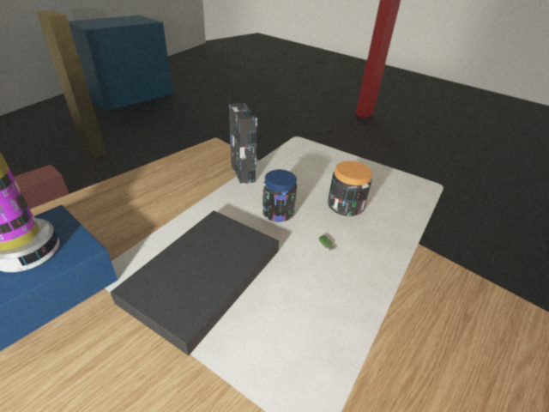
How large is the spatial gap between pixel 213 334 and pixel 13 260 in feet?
0.961

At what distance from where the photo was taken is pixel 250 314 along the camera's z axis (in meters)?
0.521

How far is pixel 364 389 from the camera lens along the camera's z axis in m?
0.441

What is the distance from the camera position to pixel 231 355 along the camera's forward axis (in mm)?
467

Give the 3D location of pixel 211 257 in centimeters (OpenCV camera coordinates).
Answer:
(-10.8, 8.9, 56.9)

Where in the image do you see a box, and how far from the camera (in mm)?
(196,279), 531 mm

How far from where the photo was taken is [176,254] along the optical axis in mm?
571

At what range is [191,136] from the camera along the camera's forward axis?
2.731 meters

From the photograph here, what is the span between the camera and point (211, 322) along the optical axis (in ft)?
1.598

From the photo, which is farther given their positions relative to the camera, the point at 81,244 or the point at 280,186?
the point at 280,186

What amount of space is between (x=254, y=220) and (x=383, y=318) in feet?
1.035

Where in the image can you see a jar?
[349, 188]

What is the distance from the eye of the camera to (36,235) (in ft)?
1.576

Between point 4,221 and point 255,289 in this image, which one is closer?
point 4,221

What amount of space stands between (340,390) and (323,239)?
0.920 ft

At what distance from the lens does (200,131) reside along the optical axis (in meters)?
2.802

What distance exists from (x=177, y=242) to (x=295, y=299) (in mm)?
233

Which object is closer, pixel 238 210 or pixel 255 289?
pixel 255 289

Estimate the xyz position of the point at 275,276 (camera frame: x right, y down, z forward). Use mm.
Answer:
(2, 125, 584)
